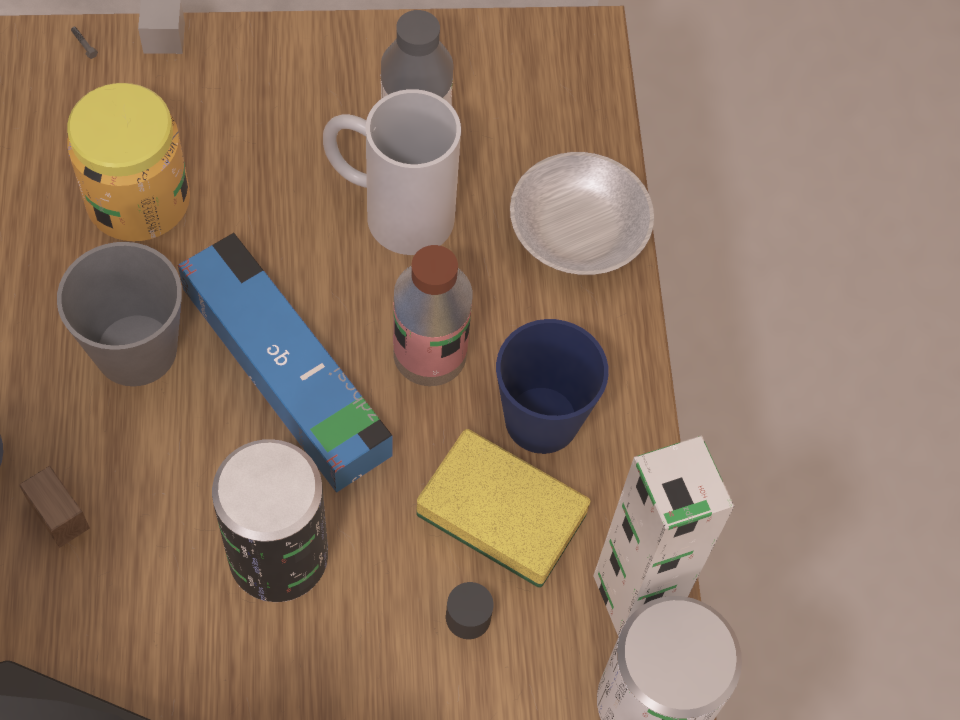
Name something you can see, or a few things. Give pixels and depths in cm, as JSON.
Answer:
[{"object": "cap", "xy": [469, 610], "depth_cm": 103.8}, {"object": "box", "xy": [286, 362], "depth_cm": 110.2}]

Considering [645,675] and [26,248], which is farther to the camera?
[26,248]

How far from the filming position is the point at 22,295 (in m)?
1.16

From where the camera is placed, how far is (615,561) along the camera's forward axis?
101.3cm

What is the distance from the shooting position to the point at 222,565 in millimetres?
1072

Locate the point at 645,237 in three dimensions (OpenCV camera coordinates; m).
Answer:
(0.121, -0.089, 1.177)

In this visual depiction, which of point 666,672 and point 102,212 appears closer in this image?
point 666,672

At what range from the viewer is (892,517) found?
1.92 metres

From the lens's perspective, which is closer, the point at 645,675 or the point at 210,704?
the point at 645,675

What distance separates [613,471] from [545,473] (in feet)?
0.19

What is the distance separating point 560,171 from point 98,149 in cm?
33.9

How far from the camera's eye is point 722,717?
1795 mm

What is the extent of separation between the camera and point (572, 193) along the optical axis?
1.22 meters

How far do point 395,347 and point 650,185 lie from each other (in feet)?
3.44

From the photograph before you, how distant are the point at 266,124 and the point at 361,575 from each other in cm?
37.1

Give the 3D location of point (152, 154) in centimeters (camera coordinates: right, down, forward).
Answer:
(-22.3, -14.0, 110.0)

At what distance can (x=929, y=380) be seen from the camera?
200.1cm

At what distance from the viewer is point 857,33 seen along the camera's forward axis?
2.24 metres
